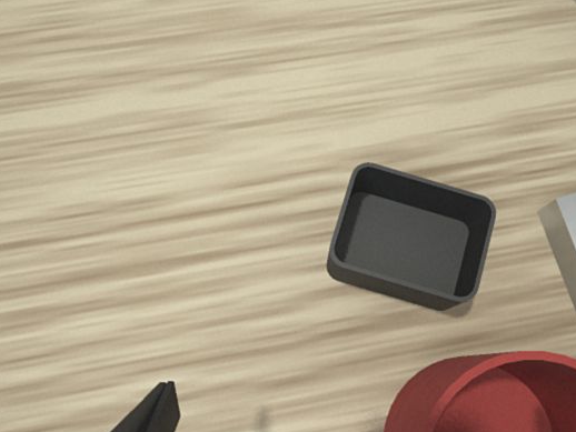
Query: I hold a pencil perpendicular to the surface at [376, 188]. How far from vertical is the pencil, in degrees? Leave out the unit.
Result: 90
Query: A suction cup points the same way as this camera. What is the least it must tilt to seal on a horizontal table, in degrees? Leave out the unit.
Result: 16
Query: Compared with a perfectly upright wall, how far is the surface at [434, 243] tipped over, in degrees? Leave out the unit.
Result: 90
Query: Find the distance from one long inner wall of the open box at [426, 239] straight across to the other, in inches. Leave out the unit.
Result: 1.7
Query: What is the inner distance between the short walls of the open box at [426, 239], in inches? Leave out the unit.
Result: 2.4
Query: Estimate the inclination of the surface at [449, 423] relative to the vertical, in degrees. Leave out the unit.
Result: 90
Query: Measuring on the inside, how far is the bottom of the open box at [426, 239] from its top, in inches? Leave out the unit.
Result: 1.4
